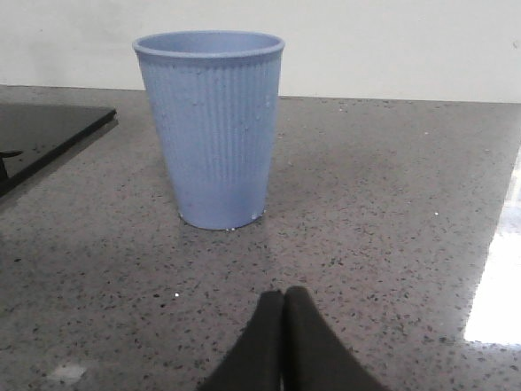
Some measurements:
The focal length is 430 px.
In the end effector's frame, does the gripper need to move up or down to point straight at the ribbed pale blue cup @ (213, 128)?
Move the gripper up.
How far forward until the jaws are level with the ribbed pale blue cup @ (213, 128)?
About 13.2 centimetres, forward only.
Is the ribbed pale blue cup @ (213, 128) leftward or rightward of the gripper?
Left, that's it.
